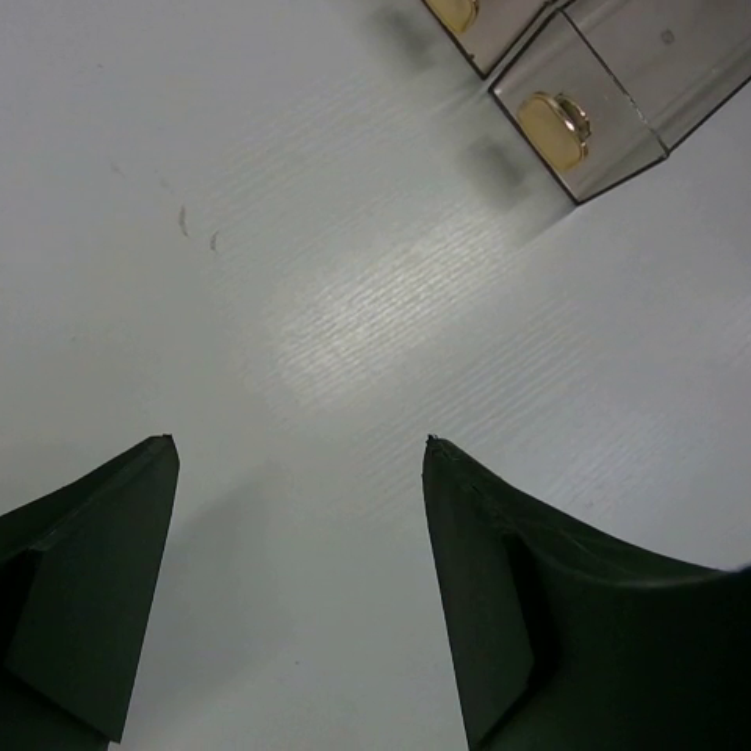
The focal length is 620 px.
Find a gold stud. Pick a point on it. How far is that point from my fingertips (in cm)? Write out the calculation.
Where the fingertips would meet: at (294, 452), depth ≈ 14.9 cm
Gold stud: at (554, 124), depth ≈ 27.7 cm
Ahead = object depth - fingertip depth = 27.7 - 14.9 = 12.8 cm
Right of the fingertips ≈ 11.3 cm
Down from the fingertips ≈ -13.3 cm
Distance = sqrt(ahead^2 + right^2 + down^2) = sqrt(12.8^2 + 11.3^2 + (-13.3)^2) = 21.6 cm
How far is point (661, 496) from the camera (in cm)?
31.8
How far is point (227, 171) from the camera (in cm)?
29.0
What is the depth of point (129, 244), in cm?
27.9
